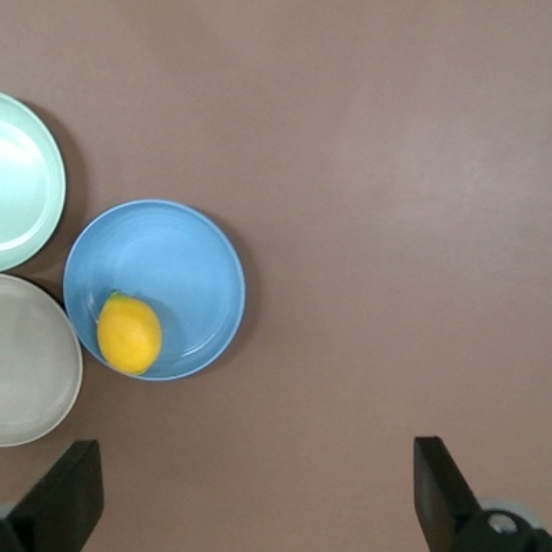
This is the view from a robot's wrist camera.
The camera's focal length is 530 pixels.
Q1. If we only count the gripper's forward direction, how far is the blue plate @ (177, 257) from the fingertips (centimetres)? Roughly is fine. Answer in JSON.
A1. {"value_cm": 42}

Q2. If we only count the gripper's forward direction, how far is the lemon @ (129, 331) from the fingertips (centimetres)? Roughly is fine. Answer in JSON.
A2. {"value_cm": 37}

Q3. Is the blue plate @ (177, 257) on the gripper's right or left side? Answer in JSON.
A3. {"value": "left"}

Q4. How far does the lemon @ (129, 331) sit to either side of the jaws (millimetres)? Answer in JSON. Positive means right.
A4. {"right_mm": -152}

